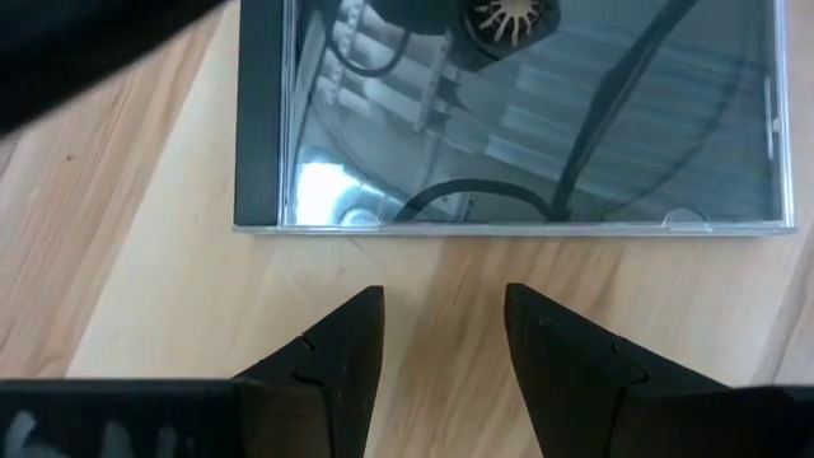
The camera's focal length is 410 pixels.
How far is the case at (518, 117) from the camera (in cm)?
12.1
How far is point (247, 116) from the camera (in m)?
0.12
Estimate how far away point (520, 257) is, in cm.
12.1
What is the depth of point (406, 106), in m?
0.12
